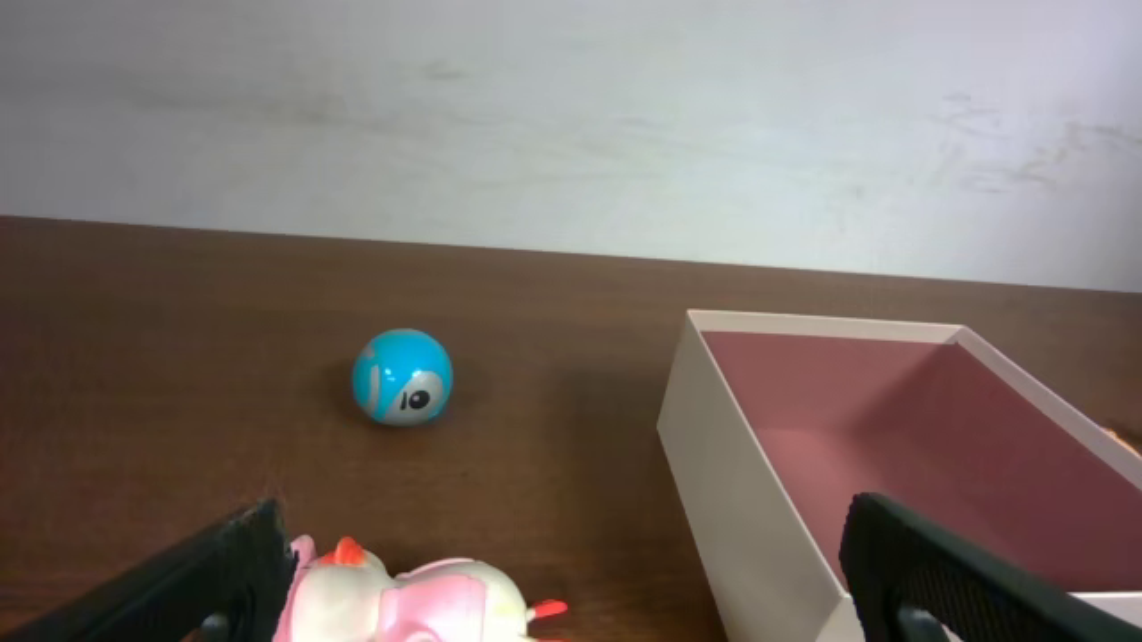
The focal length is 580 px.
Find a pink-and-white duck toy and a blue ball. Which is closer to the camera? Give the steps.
Pink-and-white duck toy: at (420, 598), depth ~ 21.1 cm
Blue ball: at (402, 378), depth ~ 33.1 cm
Compare the depths: 21.1 < 33.1
Closer to the camera: pink-and-white duck toy
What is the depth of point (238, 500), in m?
0.299
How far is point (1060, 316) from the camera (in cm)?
65.8
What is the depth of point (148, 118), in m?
0.514
